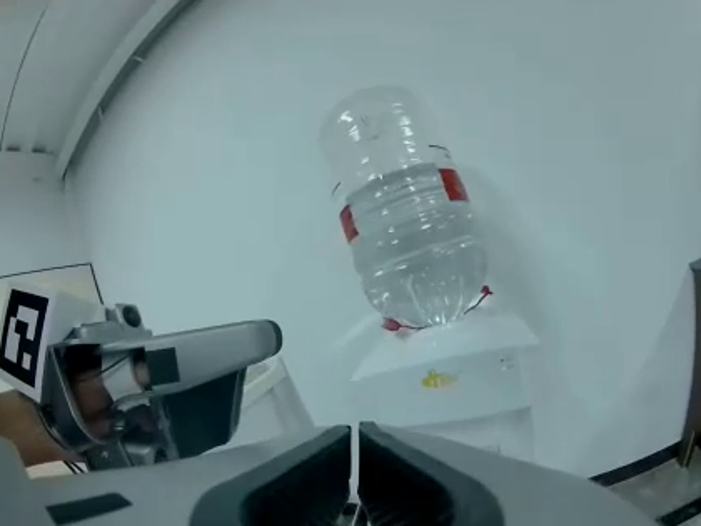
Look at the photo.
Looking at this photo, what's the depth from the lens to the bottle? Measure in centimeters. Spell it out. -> Thirty-nine centimetres
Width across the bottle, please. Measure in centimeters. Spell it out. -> Twenty-two centimetres
